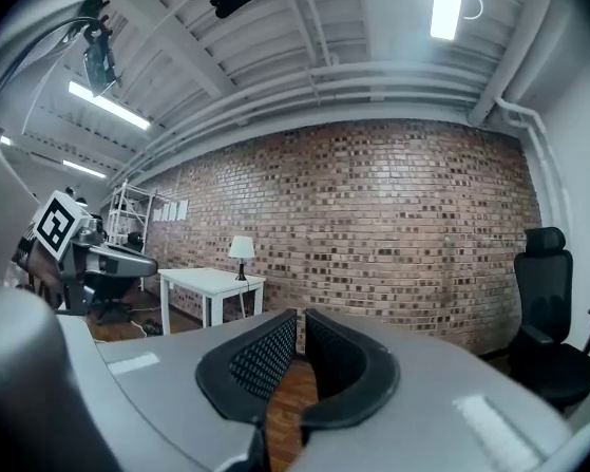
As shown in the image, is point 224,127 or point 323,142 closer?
point 323,142

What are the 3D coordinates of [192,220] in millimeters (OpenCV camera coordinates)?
(-1401, -212, 1989)

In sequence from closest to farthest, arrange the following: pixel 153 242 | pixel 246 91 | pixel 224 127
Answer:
1. pixel 246 91
2. pixel 224 127
3. pixel 153 242

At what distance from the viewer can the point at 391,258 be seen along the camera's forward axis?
1158 mm

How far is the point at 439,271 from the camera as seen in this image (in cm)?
100.4

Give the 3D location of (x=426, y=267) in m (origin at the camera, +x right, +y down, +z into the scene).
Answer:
(1.050, 0.259, 1.047)

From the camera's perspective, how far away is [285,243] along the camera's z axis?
147.4 cm

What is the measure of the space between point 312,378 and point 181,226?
8.009ft

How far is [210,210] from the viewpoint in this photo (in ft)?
6.156

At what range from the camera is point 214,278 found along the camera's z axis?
127.1cm

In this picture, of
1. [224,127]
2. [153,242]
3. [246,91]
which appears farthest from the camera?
[153,242]

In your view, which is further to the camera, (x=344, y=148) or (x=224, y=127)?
(x=224, y=127)

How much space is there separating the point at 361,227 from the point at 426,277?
680 millimetres

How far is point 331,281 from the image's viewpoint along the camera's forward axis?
1.292 m

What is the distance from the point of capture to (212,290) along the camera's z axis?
36.34 inches

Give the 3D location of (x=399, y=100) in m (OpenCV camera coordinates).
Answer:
(1.152, -1.507, 1.253)

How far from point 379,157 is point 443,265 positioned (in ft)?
3.577

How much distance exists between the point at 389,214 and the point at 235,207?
155.3 cm

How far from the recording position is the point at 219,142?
6.720 feet

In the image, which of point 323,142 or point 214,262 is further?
point 214,262

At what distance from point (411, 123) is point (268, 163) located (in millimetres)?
1584

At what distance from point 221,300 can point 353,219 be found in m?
1.171

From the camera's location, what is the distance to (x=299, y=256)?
141.5 cm
